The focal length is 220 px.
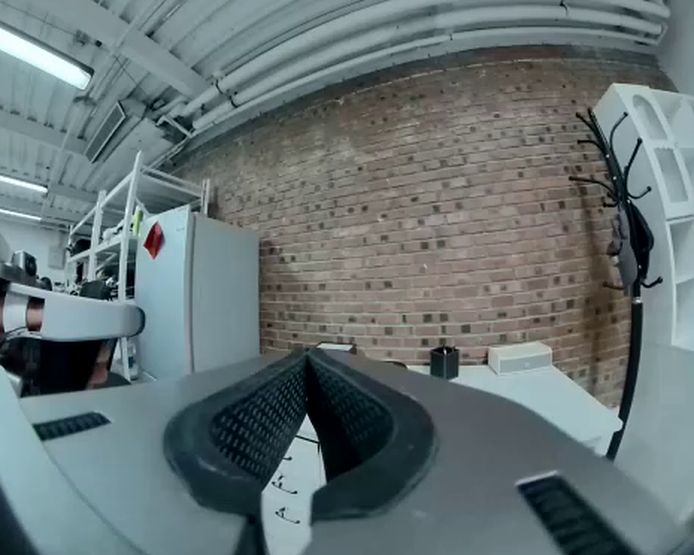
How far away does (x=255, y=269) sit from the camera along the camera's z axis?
1.30 metres

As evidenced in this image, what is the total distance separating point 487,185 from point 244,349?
1.55 meters

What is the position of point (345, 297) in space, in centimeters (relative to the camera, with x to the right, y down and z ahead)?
(-0.7, 11.0, 123.5)

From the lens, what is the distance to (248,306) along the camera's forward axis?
1.23 meters

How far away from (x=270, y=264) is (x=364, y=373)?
1383 mm

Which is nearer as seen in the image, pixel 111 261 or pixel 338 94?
pixel 338 94

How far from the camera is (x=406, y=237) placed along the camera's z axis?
3.730 feet

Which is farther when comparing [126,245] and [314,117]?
[314,117]

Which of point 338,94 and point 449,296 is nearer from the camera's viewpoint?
point 449,296

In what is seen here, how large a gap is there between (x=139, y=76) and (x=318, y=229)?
2084 mm

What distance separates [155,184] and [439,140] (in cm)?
185.7

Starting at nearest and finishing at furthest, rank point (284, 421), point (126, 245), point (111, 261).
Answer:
point (284, 421), point (126, 245), point (111, 261)

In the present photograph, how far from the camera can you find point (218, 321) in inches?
39.67

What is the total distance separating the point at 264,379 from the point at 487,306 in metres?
1.18

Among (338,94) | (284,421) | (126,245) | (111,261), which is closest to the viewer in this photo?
(284,421)

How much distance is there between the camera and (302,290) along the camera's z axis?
4.307 feet

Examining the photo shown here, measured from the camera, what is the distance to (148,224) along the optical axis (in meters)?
0.90

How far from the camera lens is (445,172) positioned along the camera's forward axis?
3.500 feet

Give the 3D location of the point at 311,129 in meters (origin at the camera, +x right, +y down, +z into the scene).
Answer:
(-0.217, -0.996, 1.295)

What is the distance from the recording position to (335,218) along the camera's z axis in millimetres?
1251

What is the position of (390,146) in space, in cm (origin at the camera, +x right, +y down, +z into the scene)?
(26.7, -72.7, 114.8)

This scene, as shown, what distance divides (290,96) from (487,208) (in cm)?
154.4

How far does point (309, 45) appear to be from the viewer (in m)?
0.86
